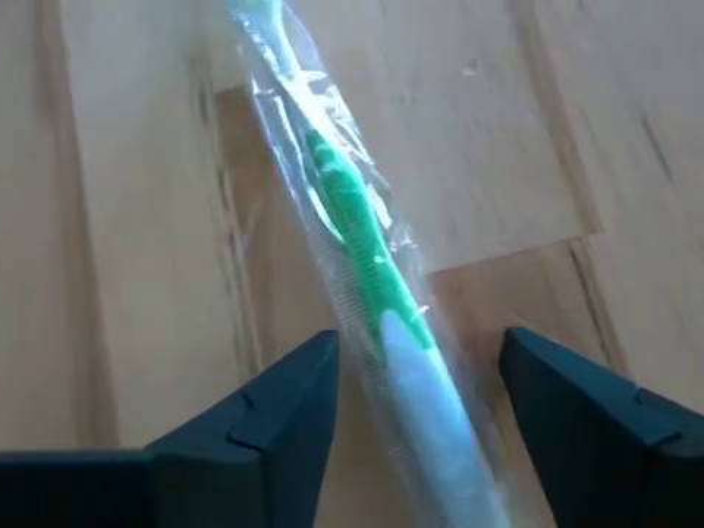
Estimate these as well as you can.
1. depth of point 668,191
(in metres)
Estimated at 0.092 metres.
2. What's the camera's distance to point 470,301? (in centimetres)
9.3 centimetres or so.
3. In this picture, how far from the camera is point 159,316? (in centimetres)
That's 10.3 centimetres.
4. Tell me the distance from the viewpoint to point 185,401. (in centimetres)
Looks like 10.1 centimetres.
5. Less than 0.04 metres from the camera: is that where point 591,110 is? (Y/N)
N
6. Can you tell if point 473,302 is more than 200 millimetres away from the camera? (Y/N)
N
